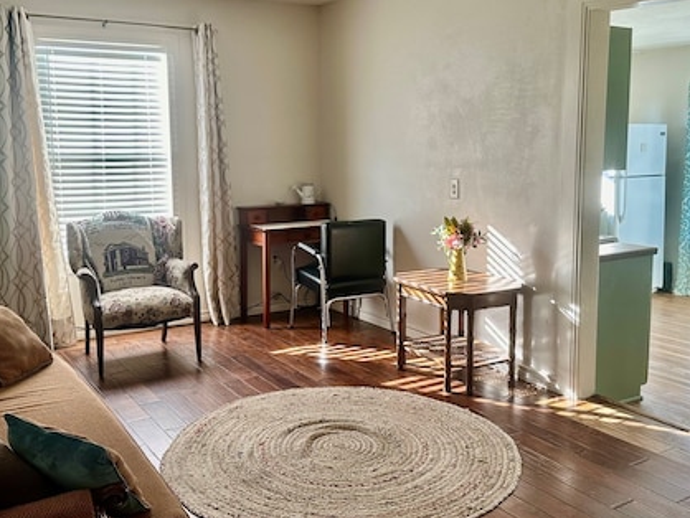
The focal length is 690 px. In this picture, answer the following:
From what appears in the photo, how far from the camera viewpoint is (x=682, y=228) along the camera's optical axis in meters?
7.01

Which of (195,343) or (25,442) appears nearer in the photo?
(25,442)

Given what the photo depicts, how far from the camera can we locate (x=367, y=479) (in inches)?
119

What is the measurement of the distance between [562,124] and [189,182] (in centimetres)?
296

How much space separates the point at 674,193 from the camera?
23.4 ft

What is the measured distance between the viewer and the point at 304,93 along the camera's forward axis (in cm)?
595

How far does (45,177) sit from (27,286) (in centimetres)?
76

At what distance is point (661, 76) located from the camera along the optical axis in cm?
711

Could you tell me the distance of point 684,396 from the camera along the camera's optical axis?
417 centimetres

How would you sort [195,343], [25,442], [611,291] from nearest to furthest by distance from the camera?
[25,442] < [611,291] < [195,343]

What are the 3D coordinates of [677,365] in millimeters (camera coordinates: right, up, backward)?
(2236, -711, -4771)

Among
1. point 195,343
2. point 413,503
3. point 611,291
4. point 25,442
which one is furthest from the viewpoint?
point 195,343

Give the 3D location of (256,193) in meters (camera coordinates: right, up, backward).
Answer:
(-0.75, 0.56, -5.83)

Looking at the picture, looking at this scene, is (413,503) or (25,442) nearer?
(25,442)

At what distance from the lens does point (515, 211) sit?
4237mm

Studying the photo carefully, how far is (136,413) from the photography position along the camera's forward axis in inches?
147

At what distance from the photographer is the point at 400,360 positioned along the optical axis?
14.7 ft

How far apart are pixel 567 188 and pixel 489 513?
1884mm

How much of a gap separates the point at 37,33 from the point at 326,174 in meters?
2.55

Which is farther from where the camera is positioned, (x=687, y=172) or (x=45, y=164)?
(x=687, y=172)

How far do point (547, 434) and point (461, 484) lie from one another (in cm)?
73

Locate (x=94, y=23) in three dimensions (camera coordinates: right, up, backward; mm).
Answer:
(-1823, 1715, -4903)

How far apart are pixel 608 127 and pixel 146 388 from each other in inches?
124
